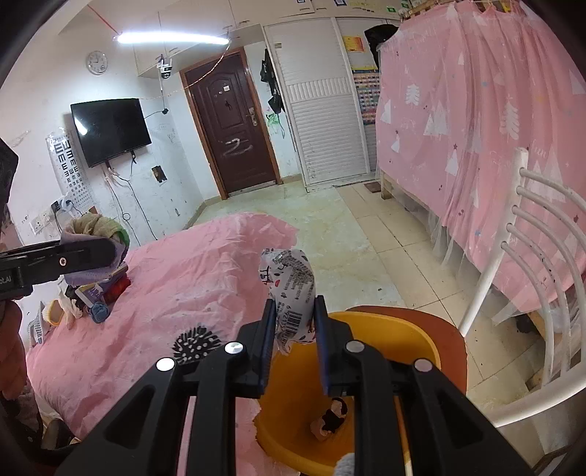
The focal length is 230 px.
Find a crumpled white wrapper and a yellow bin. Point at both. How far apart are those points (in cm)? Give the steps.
Crumpled white wrapper: at (291, 293), depth ≈ 11.5 cm
Yellow bin: at (385, 337), depth ≈ 29.1 cm
Offset across the image ≈ 17.1 cm
Depth offset = 29.1 - 11.5 = 17.6 cm
Straight-line distance = sqrt(offset across the image^2 + depth offset^2) = sqrt(17.1^2 + 17.6^2) = 24.5 cm
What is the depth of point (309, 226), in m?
1.88
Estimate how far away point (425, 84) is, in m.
0.91
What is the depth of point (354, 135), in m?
2.17
